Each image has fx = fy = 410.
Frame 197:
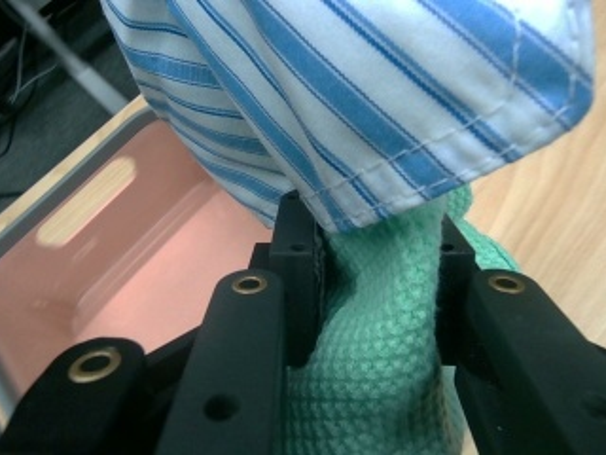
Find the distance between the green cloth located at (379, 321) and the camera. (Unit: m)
around 0.077 m
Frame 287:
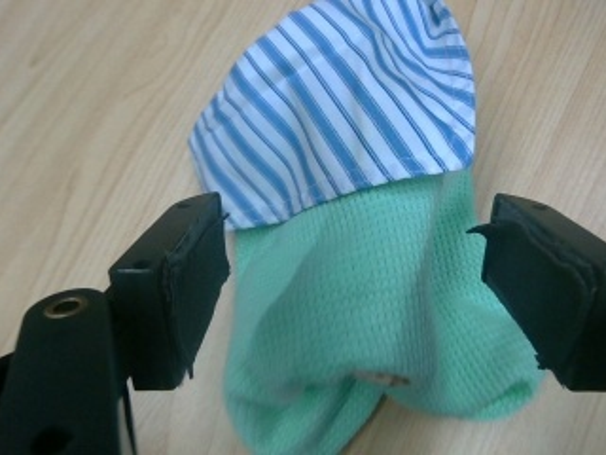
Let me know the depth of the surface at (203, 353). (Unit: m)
around 0.172 m
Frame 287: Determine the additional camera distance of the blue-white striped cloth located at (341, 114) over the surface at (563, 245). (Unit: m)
around 0.080 m
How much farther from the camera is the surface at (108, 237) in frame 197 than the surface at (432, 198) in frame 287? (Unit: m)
0.192 m
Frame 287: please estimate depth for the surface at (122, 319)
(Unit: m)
around 0.075 m
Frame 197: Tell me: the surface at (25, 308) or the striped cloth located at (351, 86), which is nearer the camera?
the striped cloth located at (351, 86)
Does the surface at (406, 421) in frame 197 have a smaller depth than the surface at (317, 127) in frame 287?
yes
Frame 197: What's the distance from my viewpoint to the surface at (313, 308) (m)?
around 0.083 m
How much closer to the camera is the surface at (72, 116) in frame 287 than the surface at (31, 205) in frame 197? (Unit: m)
0.072 m
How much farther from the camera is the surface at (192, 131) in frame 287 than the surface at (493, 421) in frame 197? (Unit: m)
0.132 m
